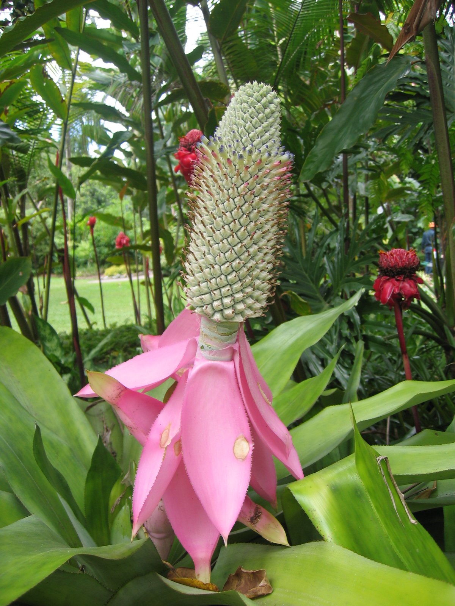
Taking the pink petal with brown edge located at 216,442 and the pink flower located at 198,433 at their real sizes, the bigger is the pink flower.
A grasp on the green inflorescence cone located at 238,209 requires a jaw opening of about 7.8 centimetres.
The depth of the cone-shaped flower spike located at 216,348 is 46.4 centimetres.
